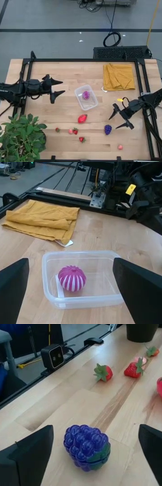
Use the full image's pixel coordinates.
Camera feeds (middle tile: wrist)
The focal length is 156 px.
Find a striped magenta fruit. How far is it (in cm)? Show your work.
Pixel: (72, 278)
Edges: (58, 278), (85, 278)
Span in pixels = 85 - 58 = 27 px
True span ≈ 5.6 cm
Depth = focal length · true span / span in pixels = 156 · 5.6 / 27 = 32.4 cm
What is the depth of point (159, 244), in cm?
49.6
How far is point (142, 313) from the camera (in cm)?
7.7
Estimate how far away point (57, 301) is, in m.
0.251
